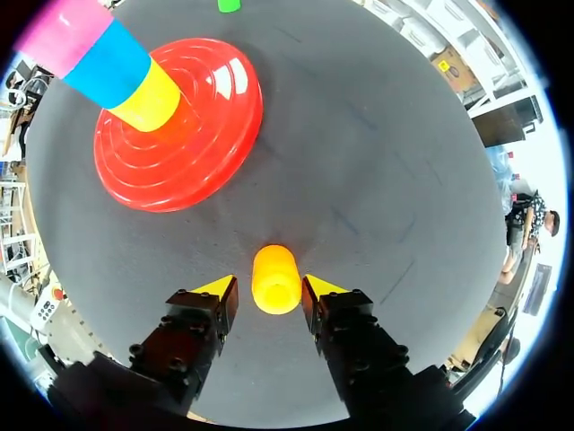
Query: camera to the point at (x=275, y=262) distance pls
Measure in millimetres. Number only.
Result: 114
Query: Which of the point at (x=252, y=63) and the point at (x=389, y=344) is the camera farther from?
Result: point at (x=252, y=63)
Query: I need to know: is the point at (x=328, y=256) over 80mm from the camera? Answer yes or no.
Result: Yes
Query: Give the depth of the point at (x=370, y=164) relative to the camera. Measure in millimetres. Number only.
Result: 146
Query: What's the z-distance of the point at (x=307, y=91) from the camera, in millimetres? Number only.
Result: 141
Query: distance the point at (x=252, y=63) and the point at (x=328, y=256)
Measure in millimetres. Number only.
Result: 187
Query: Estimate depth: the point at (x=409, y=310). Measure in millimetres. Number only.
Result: 153
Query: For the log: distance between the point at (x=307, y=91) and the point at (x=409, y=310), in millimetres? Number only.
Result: 251
